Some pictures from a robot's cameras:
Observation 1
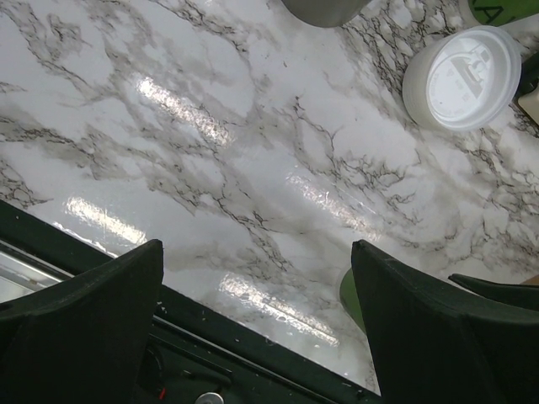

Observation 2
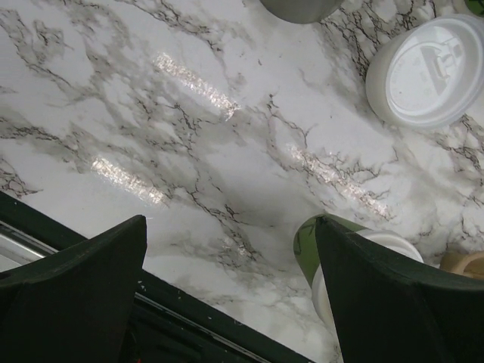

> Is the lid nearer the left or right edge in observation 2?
right
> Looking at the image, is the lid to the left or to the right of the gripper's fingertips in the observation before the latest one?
right
